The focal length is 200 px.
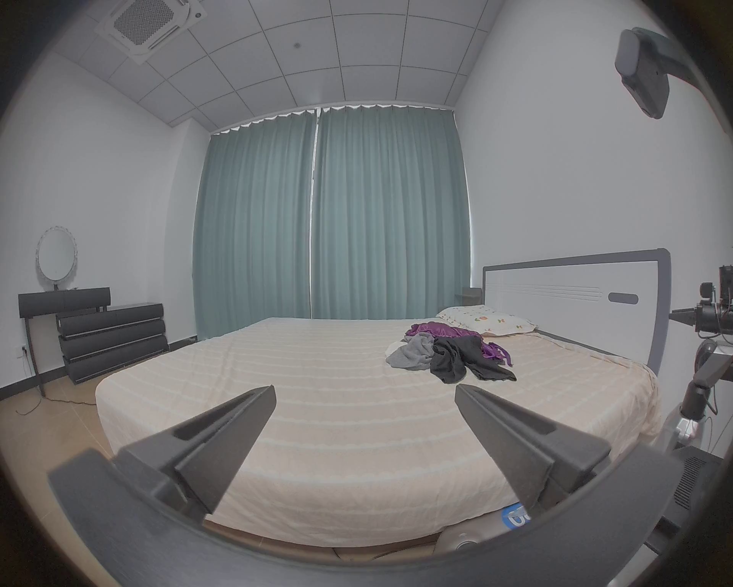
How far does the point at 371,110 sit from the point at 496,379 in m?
2.833

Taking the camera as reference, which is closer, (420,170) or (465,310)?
(465,310)

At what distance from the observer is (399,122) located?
72.98 inches

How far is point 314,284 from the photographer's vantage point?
1.986 meters

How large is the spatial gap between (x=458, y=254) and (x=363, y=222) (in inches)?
41.45

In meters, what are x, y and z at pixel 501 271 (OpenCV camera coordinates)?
(1.059, -0.168, 1.365)

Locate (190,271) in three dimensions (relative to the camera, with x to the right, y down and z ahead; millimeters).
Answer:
(-2218, -269, 1974)

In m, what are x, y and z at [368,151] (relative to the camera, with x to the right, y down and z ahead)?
(0.021, -1.553, 1.885)

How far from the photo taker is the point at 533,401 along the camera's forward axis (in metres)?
0.397

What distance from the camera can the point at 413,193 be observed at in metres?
1.908

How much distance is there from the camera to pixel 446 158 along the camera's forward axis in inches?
73.68

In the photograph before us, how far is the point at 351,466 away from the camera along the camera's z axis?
285 mm

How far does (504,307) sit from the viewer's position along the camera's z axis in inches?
51.41

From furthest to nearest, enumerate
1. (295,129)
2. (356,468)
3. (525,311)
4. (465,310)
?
(295,129)
(465,310)
(525,311)
(356,468)

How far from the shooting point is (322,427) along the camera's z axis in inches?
15.50

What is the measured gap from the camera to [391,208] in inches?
75.62

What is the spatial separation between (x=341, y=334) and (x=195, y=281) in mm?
2228

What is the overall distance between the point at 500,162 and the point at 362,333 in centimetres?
173.0

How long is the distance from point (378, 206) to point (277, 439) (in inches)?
79.12

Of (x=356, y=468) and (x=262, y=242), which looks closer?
(x=356, y=468)

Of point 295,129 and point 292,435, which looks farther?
point 295,129

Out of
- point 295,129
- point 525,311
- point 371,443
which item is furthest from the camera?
point 295,129

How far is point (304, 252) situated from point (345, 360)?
147.7 centimetres
